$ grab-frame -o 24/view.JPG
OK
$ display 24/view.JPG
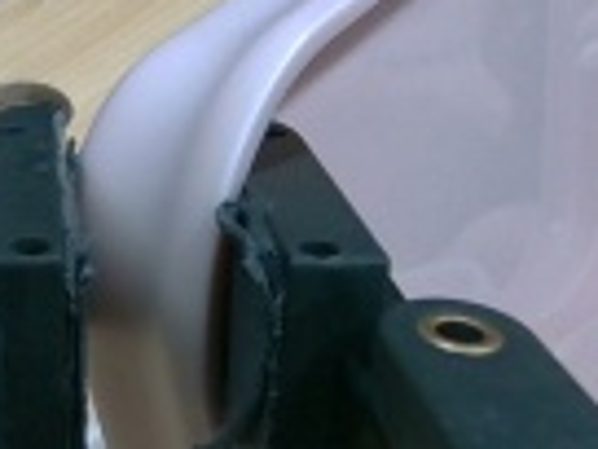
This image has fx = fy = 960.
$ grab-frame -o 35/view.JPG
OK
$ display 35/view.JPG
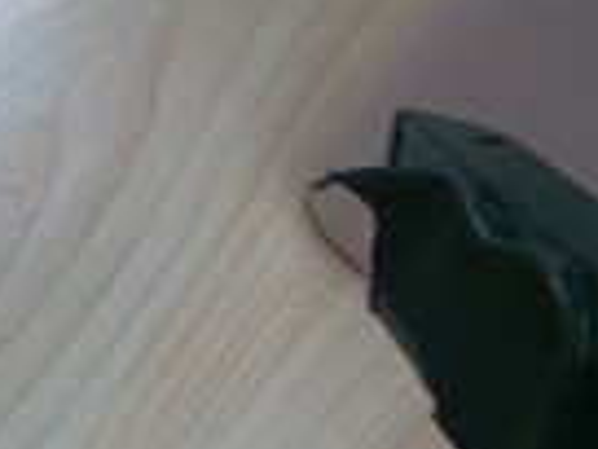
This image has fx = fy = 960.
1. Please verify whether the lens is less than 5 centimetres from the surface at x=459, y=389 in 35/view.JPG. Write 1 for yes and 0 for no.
0
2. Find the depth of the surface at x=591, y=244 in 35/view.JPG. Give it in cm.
The camera is 9.0 centimetres from the surface at x=591, y=244 in 35/view.JPG.
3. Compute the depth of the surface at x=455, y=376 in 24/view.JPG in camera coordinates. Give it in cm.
Somewhere near 7.6 centimetres.
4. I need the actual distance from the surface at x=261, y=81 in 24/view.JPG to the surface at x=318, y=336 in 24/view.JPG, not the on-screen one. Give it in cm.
Roughly 3.0 centimetres in a straight line.
